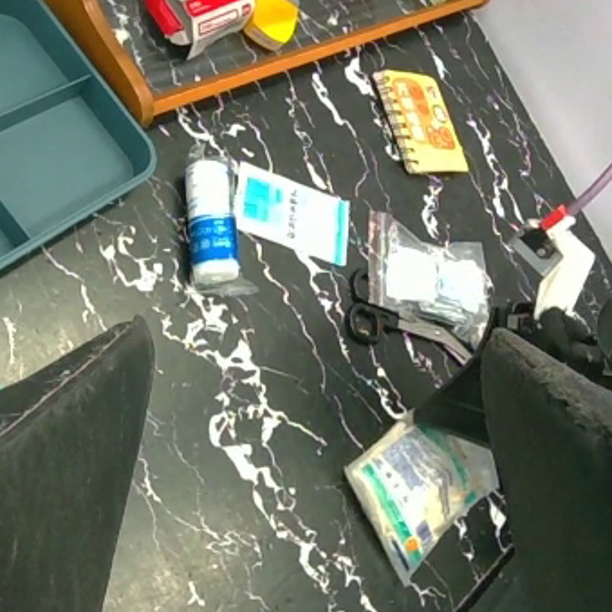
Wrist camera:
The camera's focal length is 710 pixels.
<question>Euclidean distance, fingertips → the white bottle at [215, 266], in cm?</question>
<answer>32.8</answer>
